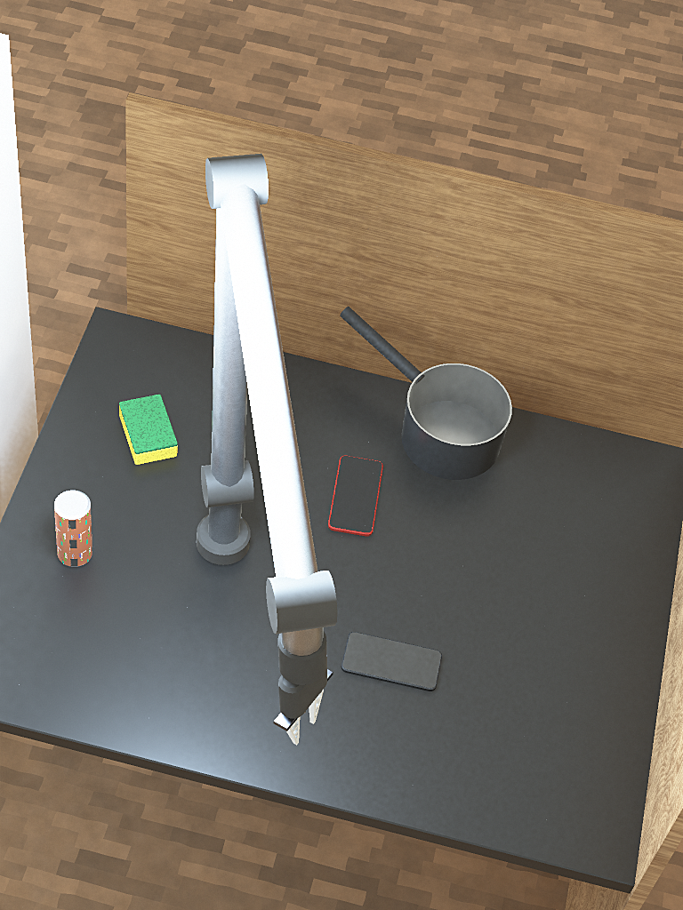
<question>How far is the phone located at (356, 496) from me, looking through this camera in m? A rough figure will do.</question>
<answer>about 2.7 m</answer>
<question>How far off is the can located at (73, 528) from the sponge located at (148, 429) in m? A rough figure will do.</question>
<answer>about 0.3 m</answer>
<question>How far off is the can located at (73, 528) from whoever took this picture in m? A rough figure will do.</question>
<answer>about 2.5 m</answer>
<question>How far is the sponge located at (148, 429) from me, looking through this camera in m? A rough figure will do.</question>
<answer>about 2.7 m</answer>
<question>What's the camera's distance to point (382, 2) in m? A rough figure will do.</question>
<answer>about 4.5 m</answer>
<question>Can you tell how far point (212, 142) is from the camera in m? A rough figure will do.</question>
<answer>about 2.8 m</answer>
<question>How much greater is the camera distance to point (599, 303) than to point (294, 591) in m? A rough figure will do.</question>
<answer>about 1.0 m</answer>
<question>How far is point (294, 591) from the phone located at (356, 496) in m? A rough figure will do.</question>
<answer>about 0.8 m</answer>
